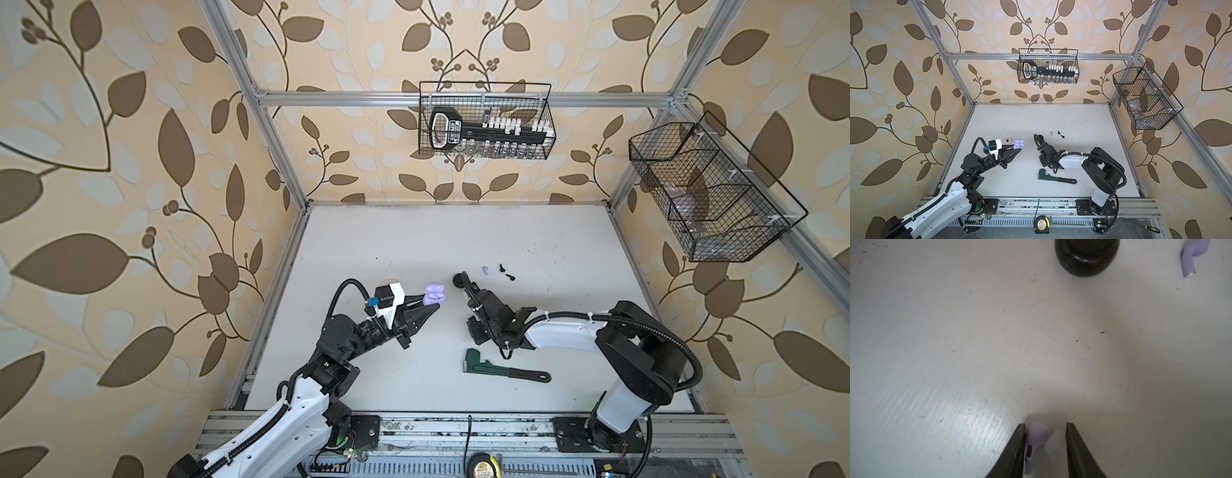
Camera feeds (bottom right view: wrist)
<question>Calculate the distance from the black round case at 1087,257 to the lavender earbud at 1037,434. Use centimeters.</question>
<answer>Roughly 12.4 cm.</answer>
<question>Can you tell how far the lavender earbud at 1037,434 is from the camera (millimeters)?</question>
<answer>Estimated at 96 mm.</answer>
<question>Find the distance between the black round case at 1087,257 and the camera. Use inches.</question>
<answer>3.8 in from the camera.</answer>
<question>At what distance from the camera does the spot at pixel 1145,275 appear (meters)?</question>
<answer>The spot at pixel 1145,275 sits about 0.114 m away.</answer>
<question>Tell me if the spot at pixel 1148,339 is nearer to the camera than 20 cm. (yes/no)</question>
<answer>yes</answer>
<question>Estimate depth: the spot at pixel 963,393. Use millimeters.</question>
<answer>Roughly 100 mm from the viewpoint.</answer>
